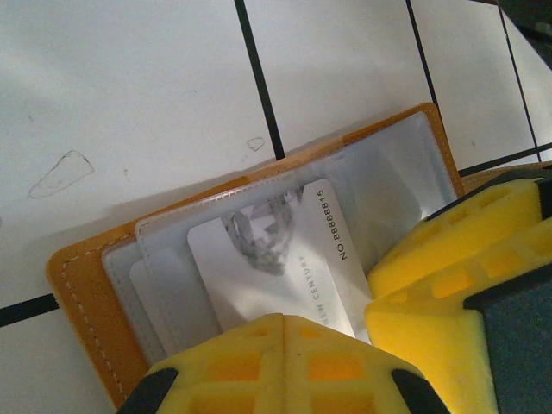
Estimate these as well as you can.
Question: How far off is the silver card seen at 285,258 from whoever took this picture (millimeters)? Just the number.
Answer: 101

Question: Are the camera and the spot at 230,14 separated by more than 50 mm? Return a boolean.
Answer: true

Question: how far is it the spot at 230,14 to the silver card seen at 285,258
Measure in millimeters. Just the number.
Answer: 84

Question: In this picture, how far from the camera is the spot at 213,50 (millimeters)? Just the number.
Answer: 110

